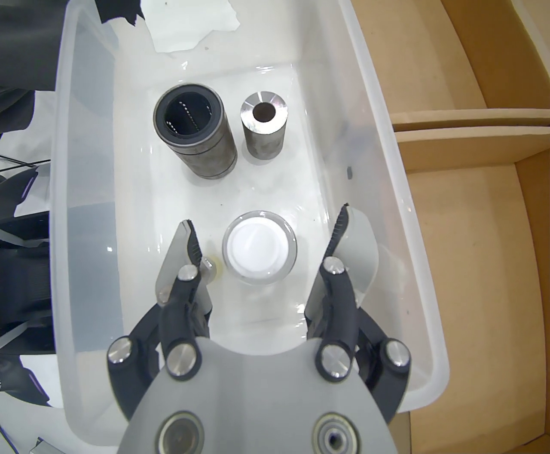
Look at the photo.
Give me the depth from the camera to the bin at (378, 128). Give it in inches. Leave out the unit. 4.4
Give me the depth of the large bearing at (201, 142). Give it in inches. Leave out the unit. 5.5
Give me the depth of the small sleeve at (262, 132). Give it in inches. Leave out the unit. 6.3
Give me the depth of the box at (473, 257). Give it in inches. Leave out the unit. 7.6
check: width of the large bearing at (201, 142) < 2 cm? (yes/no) No
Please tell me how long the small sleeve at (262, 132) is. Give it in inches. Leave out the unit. 2.4
